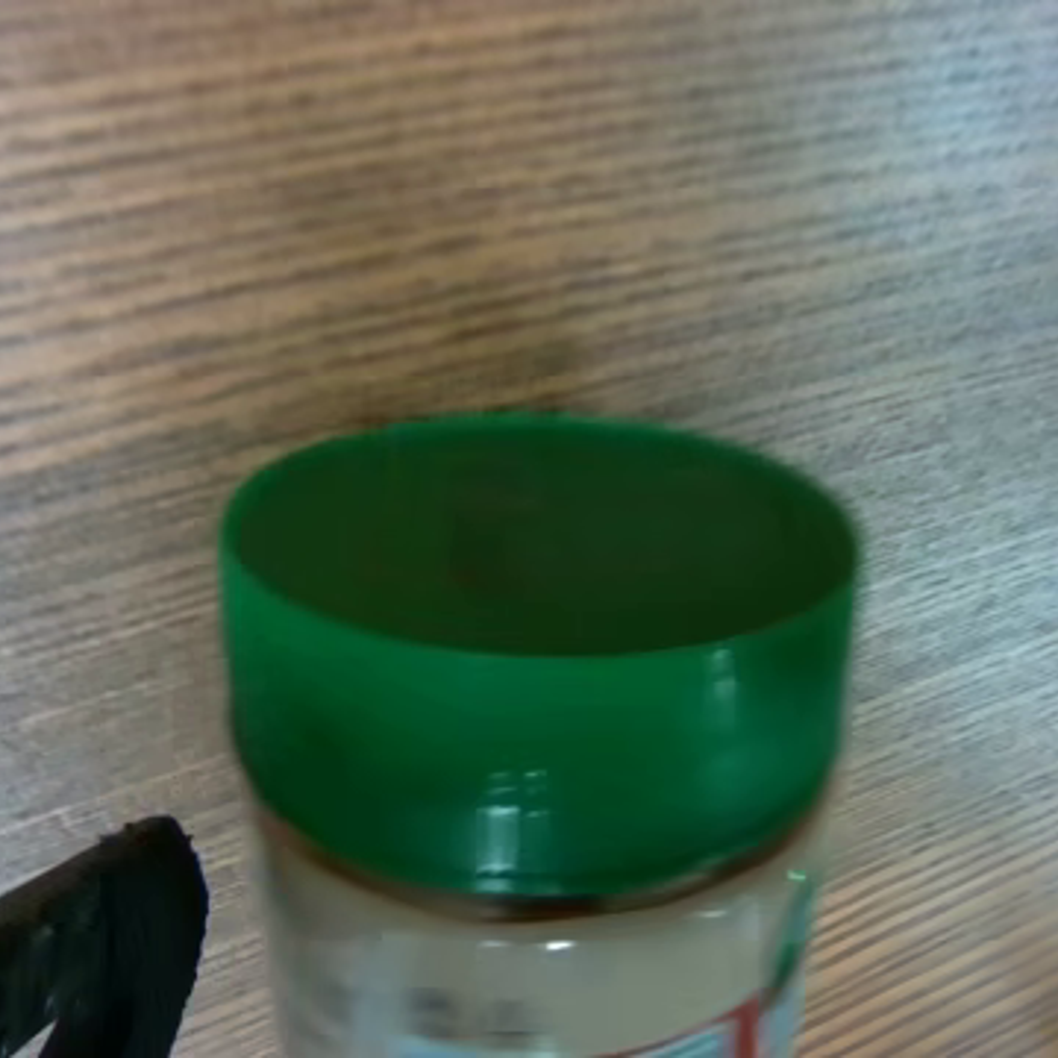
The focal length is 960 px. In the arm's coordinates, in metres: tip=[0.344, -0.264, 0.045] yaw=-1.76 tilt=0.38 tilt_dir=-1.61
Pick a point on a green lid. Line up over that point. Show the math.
Green lid: at (536, 592)
Where the gripper would land: (657, 868)
Error right in the picture ≈ -0.008 m
Error up in the picture ≈ 0.026 m
Picture right, in the arm's axes = (cos(yaw), sin(yaw)) = (cos(-1.76), sin(-1.76)) = (-0.188, -0.982)
Picture up, in the arm's axes = (-sin(yaw), cos(yaw)) = (0.982, -0.188)
Move = error right × picture right + error up × picture up = -0.008 × (-0.188, -0.982) + 0.026 × (0.982, -0.188) = (0.027, 0.003) m
Target = tip + move = (0.344, -0.264) + (0.027, 0.003) = (0.371, -0.261) m
Length of the move = √(0.027² + 0.003²) = 0.027 m
Lined up before moving (within 0.02 m)? 0.027 ≥ 0.02, so no
